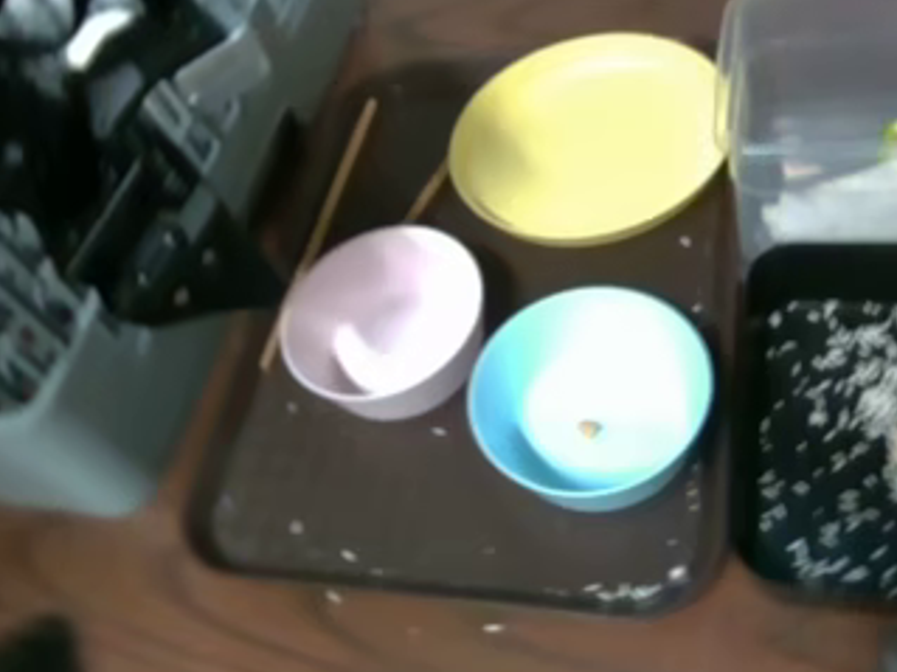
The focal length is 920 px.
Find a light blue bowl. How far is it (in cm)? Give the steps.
Location: (594, 378)
Opposite edges: (492, 340), (690, 446)
Size in the image = √((690 - 492)² + (446 - 340)²) = 225 px
Actual size ≈ 11.5 cm
Distance from the camera = focal length × actual size / size in the image = 920 × 11.5 / 225 = 47.0 cm
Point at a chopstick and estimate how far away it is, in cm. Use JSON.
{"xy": [364, 125], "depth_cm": 68.1}
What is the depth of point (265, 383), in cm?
57.0
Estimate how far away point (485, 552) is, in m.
0.467
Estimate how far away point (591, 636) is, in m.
0.430
